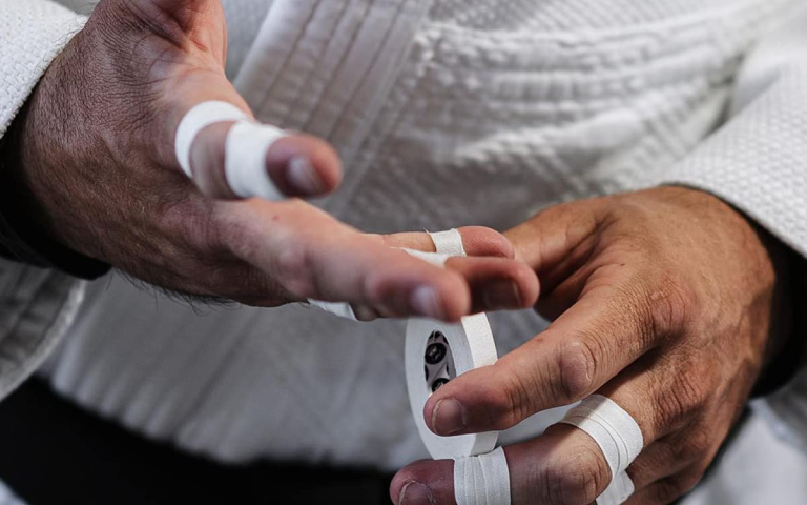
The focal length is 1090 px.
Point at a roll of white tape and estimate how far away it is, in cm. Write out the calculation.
Pixel: (440, 368)
Edges: (445, 323), (449, 458)
Size in the image = √((449 - 445)² + (458 - 323)²) = 135 px
Physical size ≈ 5.3 cm
Distance = focal length · physical size / size in the image = 1090 · 5.3 / 135 = 42.8 cm
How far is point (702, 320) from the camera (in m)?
0.453
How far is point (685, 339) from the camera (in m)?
0.449
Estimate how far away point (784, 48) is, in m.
0.582
